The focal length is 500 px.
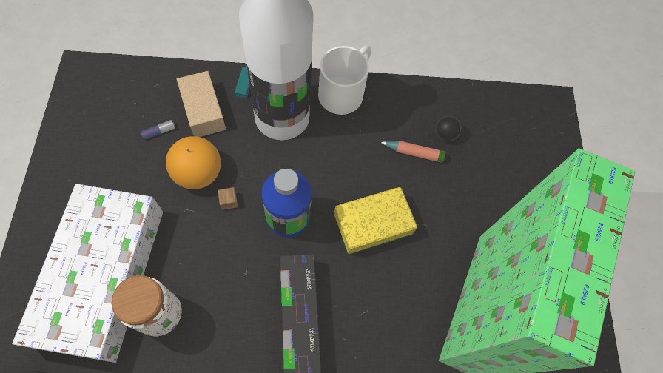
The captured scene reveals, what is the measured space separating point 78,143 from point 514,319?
66.3 centimetres

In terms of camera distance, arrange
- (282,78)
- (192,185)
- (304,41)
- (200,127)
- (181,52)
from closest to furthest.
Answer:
1. (304,41)
2. (282,78)
3. (192,185)
4. (200,127)
5. (181,52)

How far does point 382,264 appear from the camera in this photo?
72.7 cm

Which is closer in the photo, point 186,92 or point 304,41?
point 304,41

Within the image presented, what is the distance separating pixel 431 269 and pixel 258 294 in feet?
0.816

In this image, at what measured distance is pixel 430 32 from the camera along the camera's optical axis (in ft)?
6.365

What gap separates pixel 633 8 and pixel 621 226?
2.010m

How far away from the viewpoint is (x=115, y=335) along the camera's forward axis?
638mm

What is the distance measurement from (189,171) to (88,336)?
0.790ft

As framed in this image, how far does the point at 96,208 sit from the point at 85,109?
0.210 metres

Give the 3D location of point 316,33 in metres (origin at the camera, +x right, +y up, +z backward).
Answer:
(-0.057, 0.577, -1.904)

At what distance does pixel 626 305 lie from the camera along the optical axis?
156.9 centimetres

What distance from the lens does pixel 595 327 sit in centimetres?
42.1

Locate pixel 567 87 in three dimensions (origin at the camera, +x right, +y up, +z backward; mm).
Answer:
(406, 170, -869)

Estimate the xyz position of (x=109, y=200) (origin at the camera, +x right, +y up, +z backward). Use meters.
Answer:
(-0.297, -0.018, -0.677)

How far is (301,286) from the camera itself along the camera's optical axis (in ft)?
2.198

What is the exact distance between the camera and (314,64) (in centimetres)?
185.0

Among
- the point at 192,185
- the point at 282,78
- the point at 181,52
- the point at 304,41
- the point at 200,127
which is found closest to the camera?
the point at 304,41

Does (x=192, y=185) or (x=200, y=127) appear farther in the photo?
(x=200, y=127)

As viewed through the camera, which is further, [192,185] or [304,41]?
[192,185]

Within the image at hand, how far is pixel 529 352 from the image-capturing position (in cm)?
45.6

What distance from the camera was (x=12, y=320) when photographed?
66.7 cm

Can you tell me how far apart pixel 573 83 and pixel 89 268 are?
1804mm
